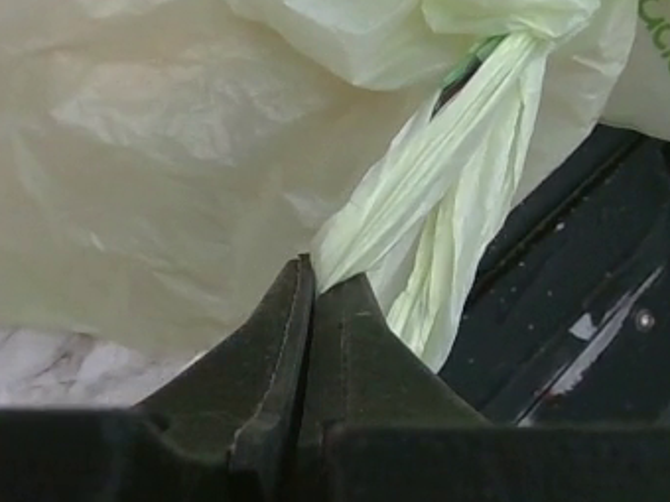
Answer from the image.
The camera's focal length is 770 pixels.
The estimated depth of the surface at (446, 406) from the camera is 8 cm.
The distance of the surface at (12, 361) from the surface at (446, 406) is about 24 cm.
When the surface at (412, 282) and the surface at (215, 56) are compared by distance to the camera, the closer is the surface at (412, 282).
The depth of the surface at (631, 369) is 42 cm.
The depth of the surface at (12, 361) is 28 cm.
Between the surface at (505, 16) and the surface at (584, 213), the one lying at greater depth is the surface at (584, 213).
